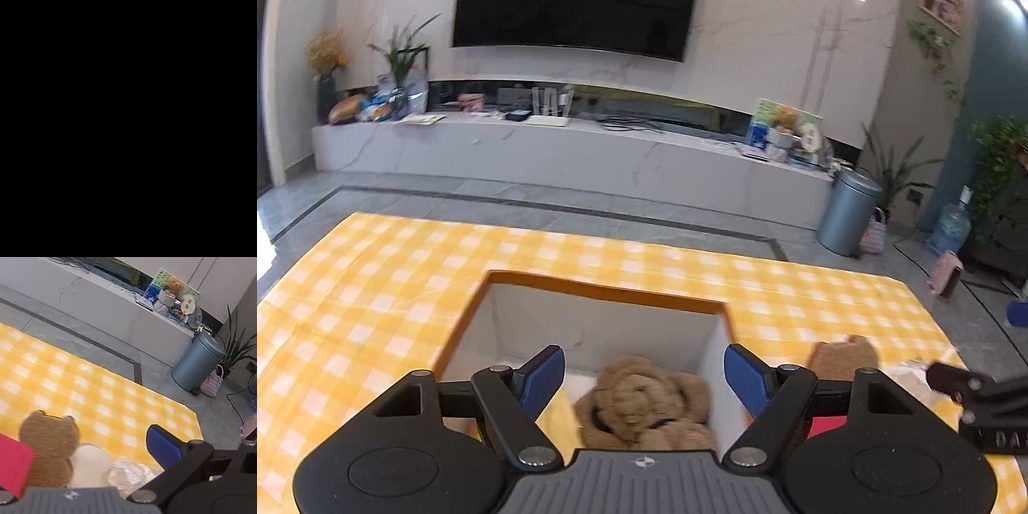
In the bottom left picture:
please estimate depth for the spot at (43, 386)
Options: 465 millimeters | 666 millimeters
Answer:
465 millimeters
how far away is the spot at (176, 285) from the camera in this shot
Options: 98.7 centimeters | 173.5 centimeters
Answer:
173.5 centimeters
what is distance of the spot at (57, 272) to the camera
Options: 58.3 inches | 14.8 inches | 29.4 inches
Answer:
58.3 inches
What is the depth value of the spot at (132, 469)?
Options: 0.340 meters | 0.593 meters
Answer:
0.340 meters
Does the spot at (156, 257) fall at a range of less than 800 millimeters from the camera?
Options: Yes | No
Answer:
No
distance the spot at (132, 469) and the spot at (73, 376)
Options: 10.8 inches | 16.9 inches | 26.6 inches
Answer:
10.8 inches
